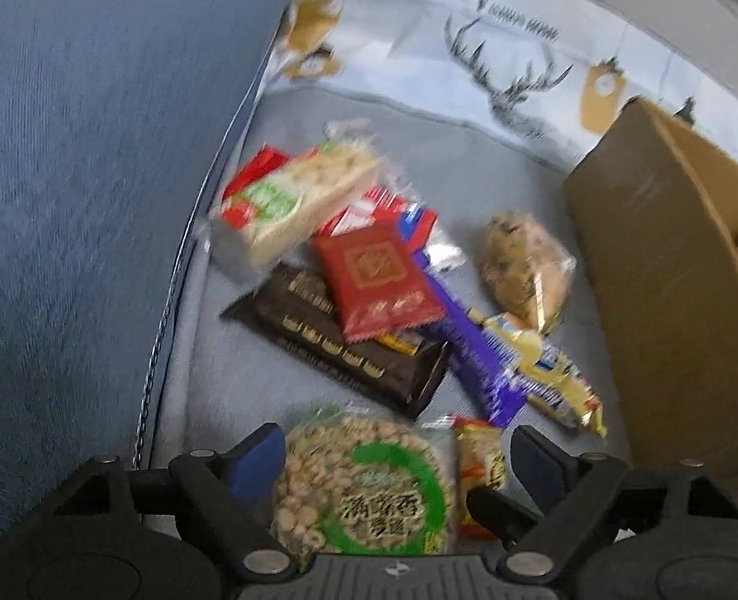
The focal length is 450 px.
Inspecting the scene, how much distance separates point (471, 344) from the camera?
23.3 centimetres

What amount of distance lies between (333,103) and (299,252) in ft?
0.565

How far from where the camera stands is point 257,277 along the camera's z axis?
247mm

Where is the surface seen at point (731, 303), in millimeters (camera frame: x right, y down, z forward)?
(208, -1, 195)

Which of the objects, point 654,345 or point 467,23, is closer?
point 654,345

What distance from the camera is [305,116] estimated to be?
342 mm

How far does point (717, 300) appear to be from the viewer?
20.6cm

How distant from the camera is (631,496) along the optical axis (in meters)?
0.080

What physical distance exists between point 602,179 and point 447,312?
215mm

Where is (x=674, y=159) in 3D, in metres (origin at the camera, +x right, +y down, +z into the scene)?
(0.213, -0.104, 0.251)

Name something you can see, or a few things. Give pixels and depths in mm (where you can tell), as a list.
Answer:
- small red-orange bar (479,478)
- red packet (377,276): 243 mm
- open cardboard box (707,294): 216 mm
- green ring (361,493)
- pale cracker pack (293,198): 250 mm
- printed deer cloth (521,73): 485 mm

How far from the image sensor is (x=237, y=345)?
0.233 meters

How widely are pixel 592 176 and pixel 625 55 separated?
11.97 inches

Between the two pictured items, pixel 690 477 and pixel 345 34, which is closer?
pixel 690 477

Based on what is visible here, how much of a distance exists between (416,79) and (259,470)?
0.415m

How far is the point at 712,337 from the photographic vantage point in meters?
0.207

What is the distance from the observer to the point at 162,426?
0.195 m

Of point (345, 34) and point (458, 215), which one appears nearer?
point (458, 215)
